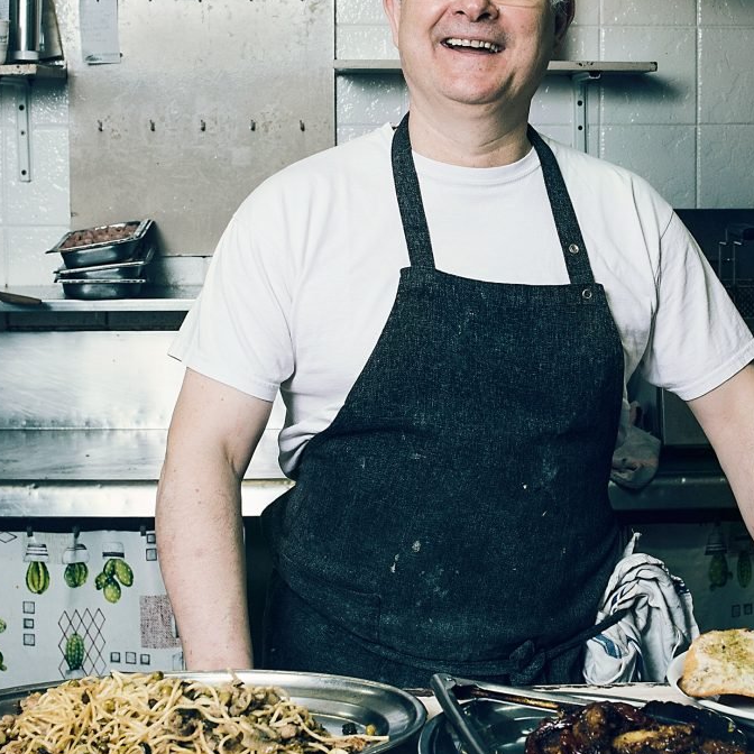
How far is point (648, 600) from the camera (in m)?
1.987
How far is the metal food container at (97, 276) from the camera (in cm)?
340.0
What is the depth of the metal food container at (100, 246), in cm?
342.8
